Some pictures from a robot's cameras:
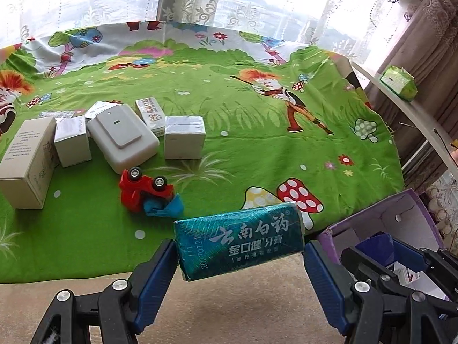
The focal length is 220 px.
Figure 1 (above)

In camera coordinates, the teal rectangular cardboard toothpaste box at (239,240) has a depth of 4 in.
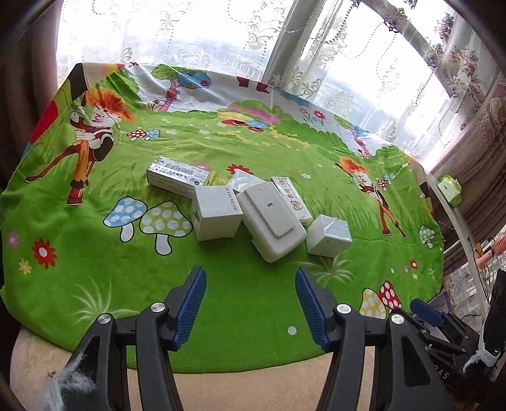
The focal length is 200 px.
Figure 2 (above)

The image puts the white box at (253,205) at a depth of 8 in.
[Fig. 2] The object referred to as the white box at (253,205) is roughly 3 in long.
